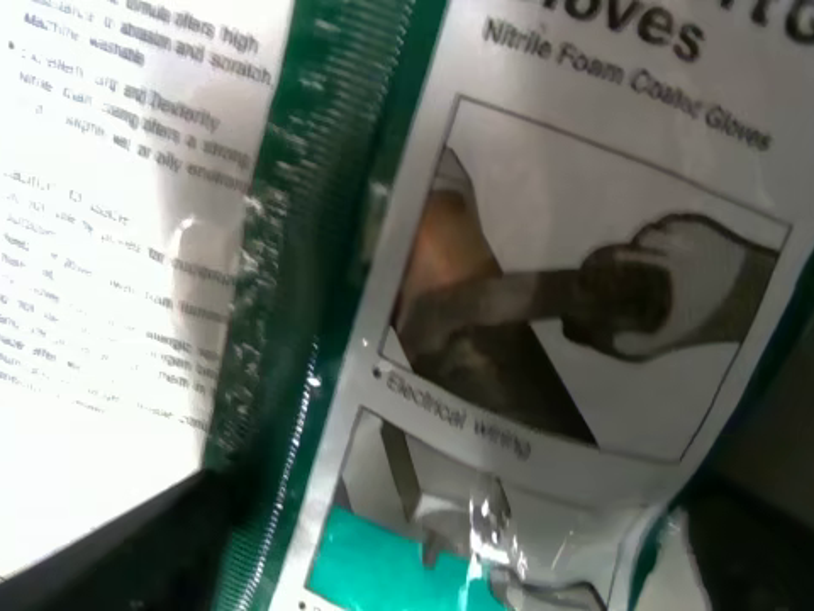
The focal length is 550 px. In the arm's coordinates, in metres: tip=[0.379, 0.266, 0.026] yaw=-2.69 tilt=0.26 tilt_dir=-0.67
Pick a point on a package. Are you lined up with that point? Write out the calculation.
Package: at (640, 145)
Going straight down, the gripper lands at: (447, 501)
Offset right in the picture ~ 0.026 m
Offset up in the picture ~ 0.058 m
Picture right, in the arm's axes = (cos(yaw), sin(yaw)) = (cos(-2.69), sin(-2.69)) = (-0.900, -0.436)
Picture up, in the arm's axes = (-sin(yaw), cos(yaw)) = (0.436, -0.900)
Move = offset right * picture right + offset up * picture up = 0.026 * (-0.900, -0.436) + 0.058 * (0.436, -0.900) = (0.002, -0.064) m
Target = tip + move = (0.379, 0.266) + (0.002, -0.064) = (0.381, 0.202) m
Length of the move = sqrt(0.002**2 + (-0.064)**2) = 0.064 m
Lined up (within 0.02 m)? 0.064 >= 0.02, so no
